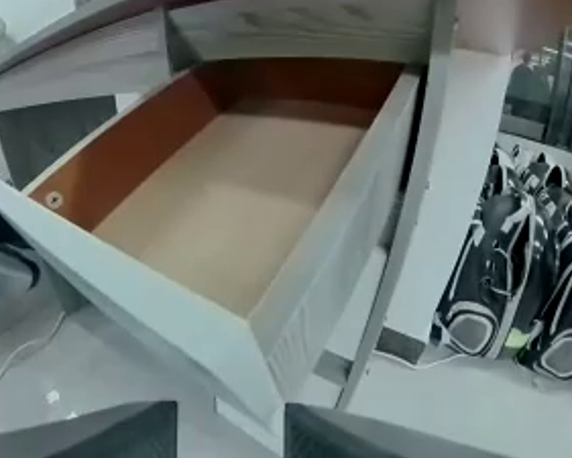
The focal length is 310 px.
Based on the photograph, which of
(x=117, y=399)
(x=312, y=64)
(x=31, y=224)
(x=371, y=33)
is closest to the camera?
(x=31, y=224)

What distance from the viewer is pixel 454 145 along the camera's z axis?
0.528 m

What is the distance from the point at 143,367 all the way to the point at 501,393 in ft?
3.022

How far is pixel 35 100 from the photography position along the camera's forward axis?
1.213 ft

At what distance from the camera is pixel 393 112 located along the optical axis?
0.498 ft

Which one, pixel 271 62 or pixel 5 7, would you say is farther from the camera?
pixel 5 7

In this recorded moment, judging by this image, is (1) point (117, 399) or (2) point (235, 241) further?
(1) point (117, 399)

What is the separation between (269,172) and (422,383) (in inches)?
28.83

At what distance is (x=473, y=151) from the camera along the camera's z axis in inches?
20.39

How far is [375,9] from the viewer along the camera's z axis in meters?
0.167

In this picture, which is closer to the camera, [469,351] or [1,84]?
[1,84]

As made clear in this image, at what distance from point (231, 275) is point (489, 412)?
82.3 centimetres

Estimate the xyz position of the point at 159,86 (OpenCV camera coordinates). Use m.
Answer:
(-0.100, -0.119, 0.229)

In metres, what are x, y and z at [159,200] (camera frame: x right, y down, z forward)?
(-0.093, -0.022, 0.215)

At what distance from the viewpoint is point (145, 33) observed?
233 mm

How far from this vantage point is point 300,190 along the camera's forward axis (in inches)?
8.03

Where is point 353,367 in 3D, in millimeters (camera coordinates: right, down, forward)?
(68, 133, 284)

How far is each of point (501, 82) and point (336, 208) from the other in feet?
1.766

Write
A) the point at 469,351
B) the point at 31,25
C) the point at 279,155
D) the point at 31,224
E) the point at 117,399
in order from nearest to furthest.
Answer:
the point at 31,224
the point at 279,155
the point at 117,399
the point at 469,351
the point at 31,25

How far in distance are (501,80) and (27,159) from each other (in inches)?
39.35

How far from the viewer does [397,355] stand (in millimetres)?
747

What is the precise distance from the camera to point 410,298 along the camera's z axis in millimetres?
693

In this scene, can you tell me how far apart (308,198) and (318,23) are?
118mm
